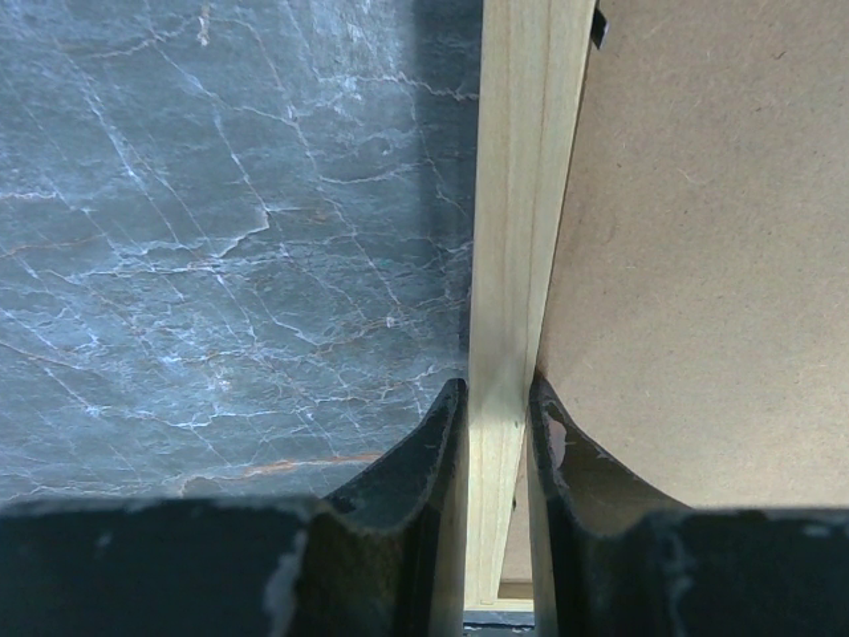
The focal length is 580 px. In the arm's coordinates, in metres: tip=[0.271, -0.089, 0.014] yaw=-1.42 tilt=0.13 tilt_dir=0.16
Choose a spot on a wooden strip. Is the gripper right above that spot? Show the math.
Wooden strip: pixel (533, 29)
Spot straight below the gripper: (499, 391)
Gap right in the image ~ 0.006 m
Gap up in the image ~ 0.089 m
Image right, in the arm's axes = (cos(yaw), sin(yaw)) = (cos(-1.42), sin(-1.42)) = (0.150, -0.989)
Image up, in the arm's axes = (-sin(yaw), cos(yaw)) = (0.989, 0.150)
Move = gap right * image right + gap up * image up = 0.006 * (0.150, -0.989) + 0.089 * (0.989, 0.150) = (0.089, 0.007) m
Goal = tip + move = (0.271, -0.089) + (0.089, 0.007) = (0.360, -0.082) m
Length of the move = sqrt(0.089**2 + 0.007**2) = 0.089 m
Lined up (within 0.02 m)? 0.089 >= 0.02, so no
